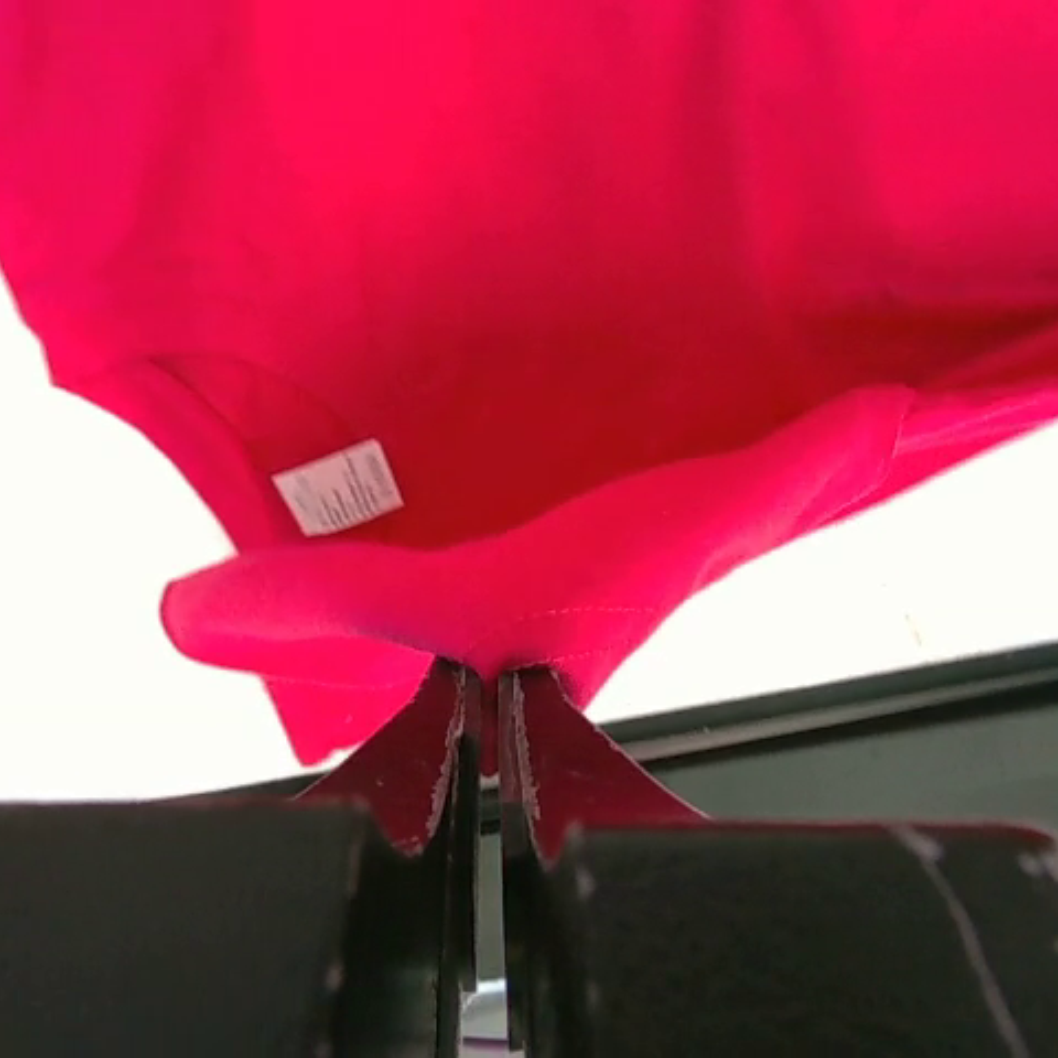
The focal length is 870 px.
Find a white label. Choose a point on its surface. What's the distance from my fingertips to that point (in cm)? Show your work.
Where the fingertips would meet: pixel (491, 641), depth ≈ 14.9 cm
White label: pixel (338, 488), depth ≈ 30.3 cm
Forward = object depth - fingertip depth = 30.3 - 14.9 = 15.4 cm
Right of the fingertips ≈ -5.6 cm
Down from the fingertips ≈ -3.4 cm
Total distance = sqrt(forward^2 + right^2 + down^2) = sqrt(15.4^2 + (-5.6)^2 + (-3.4)^2) = 16.7 cm
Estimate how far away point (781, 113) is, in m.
0.24
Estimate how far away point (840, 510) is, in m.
0.30
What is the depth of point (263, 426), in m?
0.29
